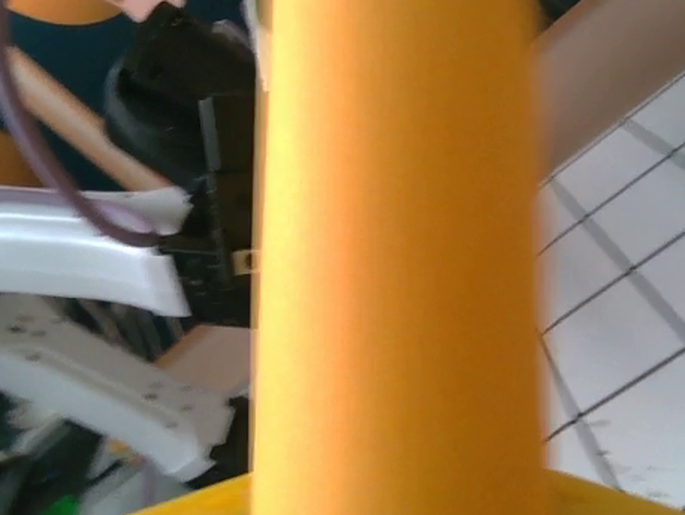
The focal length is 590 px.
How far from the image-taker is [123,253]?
0.323 m

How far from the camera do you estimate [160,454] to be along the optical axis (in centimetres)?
46.1

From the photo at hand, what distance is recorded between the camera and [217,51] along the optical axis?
0.271 m

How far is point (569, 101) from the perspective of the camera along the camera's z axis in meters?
0.679

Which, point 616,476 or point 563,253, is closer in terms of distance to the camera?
point 616,476

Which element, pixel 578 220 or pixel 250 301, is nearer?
pixel 250 301

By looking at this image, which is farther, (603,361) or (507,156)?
(603,361)

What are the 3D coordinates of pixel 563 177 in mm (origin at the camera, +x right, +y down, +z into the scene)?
(246, -89, 644)

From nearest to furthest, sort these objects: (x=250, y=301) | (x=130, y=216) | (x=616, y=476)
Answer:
(x=250, y=301)
(x=130, y=216)
(x=616, y=476)

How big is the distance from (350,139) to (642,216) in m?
0.533

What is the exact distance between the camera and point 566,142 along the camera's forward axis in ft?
2.248

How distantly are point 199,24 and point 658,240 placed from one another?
1.339ft

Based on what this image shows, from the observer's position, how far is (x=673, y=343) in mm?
414

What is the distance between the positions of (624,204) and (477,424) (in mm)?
557

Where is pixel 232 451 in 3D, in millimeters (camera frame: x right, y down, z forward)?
(-90, 160, 489)

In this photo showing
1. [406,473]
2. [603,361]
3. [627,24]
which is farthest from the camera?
[627,24]

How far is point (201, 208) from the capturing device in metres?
0.306

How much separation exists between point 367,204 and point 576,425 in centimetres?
42.7

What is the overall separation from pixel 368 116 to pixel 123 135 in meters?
0.245

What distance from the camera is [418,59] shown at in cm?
6.3

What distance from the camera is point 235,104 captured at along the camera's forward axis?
22.7cm

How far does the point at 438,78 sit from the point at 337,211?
18mm

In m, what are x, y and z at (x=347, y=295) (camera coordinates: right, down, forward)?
(0.001, 0.004, 0.059)
